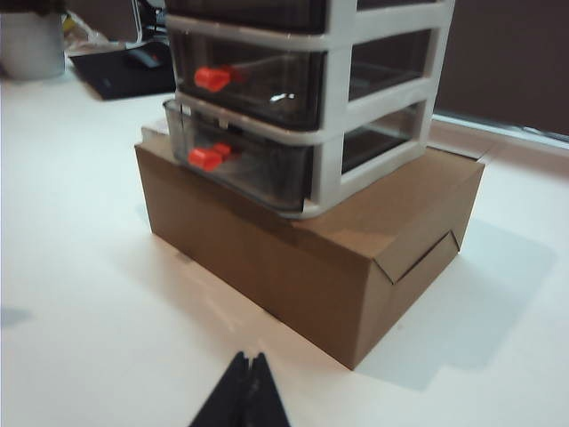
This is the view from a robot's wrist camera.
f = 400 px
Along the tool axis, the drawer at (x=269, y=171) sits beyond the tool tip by six inches.
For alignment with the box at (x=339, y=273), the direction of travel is right.
